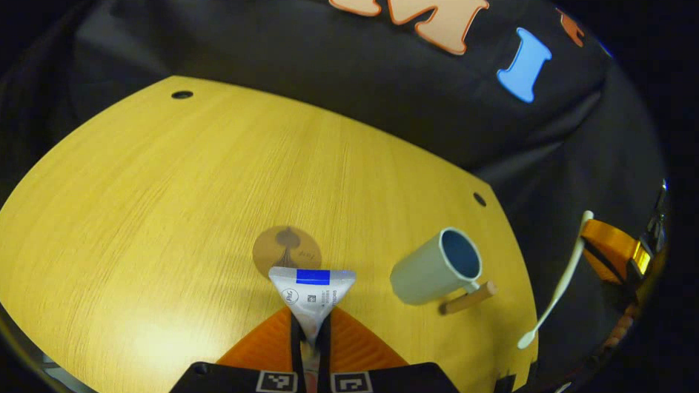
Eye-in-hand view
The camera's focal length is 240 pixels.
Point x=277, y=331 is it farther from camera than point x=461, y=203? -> nope
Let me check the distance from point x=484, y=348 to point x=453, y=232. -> about 0.266 m
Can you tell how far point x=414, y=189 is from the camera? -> about 0.504 m
